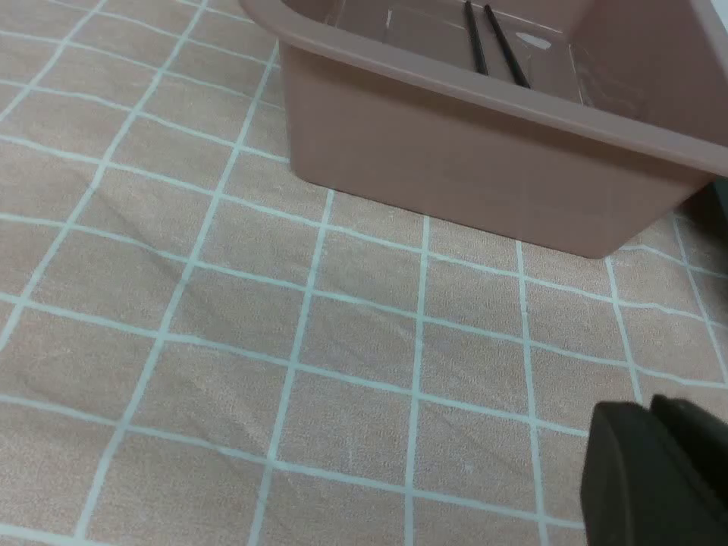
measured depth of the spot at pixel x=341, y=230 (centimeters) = 31.0
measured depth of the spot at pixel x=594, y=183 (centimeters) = 28.4
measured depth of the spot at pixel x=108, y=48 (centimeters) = 35.1
